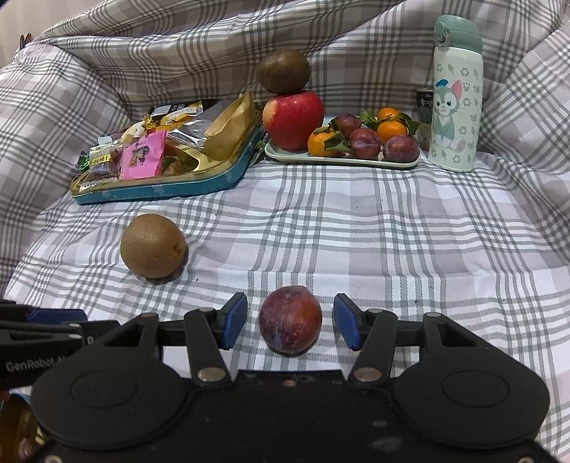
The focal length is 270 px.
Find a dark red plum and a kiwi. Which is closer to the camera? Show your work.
Dark red plum: pixel (290, 320), depth ≈ 14.2 cm
Kiwi: pixel (284, 71), depth ≈ 26.2 cm
Depths: 14.2 < 26.2
Closer: dark red plum
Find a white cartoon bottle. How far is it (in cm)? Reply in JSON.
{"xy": [456, 96], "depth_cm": 22.5}
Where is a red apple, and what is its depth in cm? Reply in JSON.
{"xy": [294, 119], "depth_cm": 28.5}
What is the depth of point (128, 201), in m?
0.30
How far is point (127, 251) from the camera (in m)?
0.18
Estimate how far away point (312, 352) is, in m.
0.15
